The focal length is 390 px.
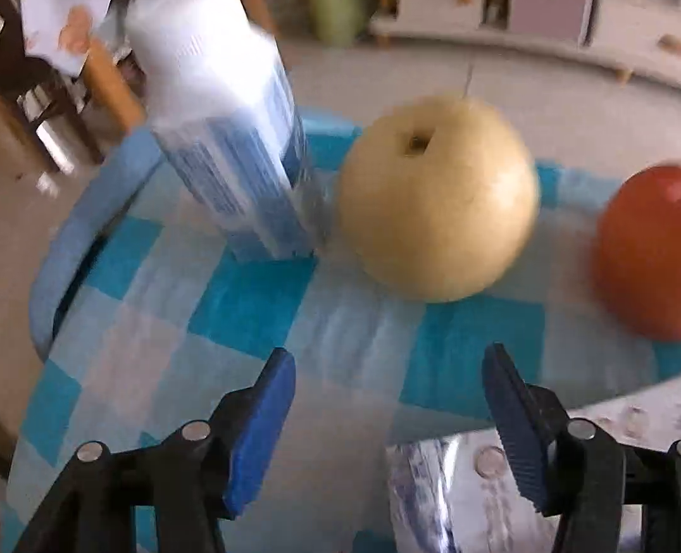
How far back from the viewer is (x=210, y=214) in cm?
16.4

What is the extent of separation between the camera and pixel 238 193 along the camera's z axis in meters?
0.148

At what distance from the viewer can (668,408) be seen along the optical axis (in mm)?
101

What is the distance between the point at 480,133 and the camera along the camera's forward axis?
0.117 meters

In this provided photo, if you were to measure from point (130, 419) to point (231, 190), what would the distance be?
0.423 ft

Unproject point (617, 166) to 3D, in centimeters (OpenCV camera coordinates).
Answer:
(63.2, -25.2, 70.0)

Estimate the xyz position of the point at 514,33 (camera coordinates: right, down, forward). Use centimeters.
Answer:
(45.8, -66.6, 82.8)

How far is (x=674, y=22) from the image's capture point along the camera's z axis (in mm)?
565

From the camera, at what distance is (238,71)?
110 mm

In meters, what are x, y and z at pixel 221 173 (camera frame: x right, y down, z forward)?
(-0.045, -0.038, 0.138)

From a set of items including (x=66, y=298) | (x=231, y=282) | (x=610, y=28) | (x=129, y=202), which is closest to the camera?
(x=231, y=282)

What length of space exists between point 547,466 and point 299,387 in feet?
0.380

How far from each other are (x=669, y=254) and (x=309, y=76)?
117.0cm

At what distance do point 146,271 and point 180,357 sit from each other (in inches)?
2.59

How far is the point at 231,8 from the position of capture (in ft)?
0.322

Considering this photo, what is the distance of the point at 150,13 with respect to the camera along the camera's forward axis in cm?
9.1

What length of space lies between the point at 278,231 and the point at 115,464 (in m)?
0.125

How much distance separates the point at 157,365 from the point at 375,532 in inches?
5.16

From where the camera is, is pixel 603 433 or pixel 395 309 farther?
pixel 395 309

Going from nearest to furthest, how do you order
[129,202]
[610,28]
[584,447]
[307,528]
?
[584,447] < [307,528] < [129,202] < [610,28]

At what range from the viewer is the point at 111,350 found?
0.193 m

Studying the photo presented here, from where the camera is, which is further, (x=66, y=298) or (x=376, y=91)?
(x=376, y=91)

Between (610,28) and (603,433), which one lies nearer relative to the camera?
(603,433)
